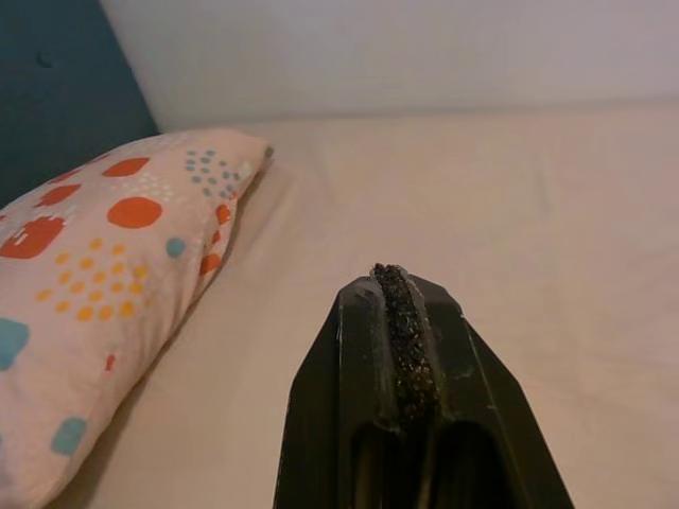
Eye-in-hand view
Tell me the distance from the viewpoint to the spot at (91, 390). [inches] 16.1 inches
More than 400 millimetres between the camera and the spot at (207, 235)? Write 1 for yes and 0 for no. 1
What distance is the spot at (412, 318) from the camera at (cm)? 7.8 centimetres
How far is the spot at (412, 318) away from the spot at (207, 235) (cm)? 55.5 centimetres
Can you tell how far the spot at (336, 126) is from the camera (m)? 0.953 metres
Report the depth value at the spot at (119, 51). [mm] 1009 millimetres
